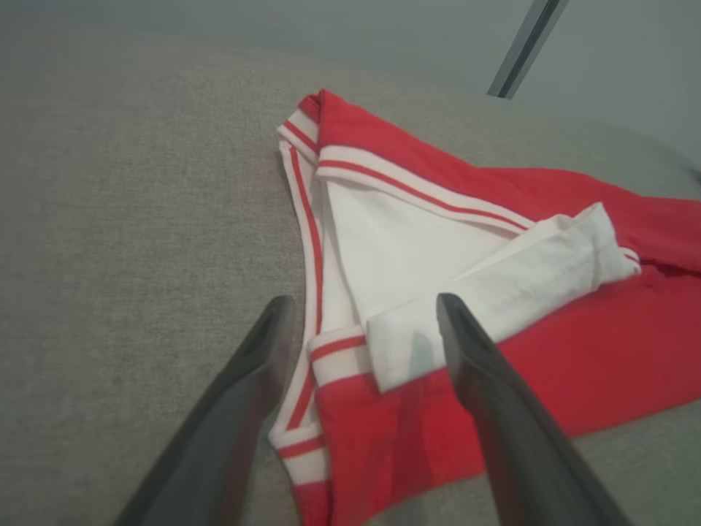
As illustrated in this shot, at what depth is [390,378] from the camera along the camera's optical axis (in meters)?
0.104

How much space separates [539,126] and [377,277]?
291 millimetres

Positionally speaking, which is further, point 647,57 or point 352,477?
point 647,57

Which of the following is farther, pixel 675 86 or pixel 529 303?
pixel 675 86

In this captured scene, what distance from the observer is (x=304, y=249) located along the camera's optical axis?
0.162 metres

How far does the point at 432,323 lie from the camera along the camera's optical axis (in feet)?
0.391

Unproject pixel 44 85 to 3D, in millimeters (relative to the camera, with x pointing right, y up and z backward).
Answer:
(-168, 98, -202)

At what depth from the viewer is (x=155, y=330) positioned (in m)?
0.127

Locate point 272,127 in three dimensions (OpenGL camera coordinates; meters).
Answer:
(-0.047, 0.081, -0.221)

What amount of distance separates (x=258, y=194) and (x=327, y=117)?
0.049 metres

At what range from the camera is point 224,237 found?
0.158m

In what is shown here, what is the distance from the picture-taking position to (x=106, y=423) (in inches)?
4.21

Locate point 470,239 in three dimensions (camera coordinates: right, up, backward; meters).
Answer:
(0.055, 0.011, -0.161)

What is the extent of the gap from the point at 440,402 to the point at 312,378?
0.147ft

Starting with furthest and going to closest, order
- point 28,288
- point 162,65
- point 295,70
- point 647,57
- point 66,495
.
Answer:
1. point 647,57
2. point 295,70
3. point 162,65
4. point 28,288
5. point 66,495

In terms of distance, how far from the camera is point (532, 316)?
0.138 meters

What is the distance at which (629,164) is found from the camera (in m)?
0.335

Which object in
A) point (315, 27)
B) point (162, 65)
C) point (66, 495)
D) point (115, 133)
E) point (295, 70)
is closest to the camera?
point (66, 495)

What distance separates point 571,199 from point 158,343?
8.57 inches

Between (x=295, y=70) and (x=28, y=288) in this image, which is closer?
(x=28, y=288)

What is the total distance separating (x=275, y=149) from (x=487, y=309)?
14.4cm

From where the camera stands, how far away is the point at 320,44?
0.577 metres

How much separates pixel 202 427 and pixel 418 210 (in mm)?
124
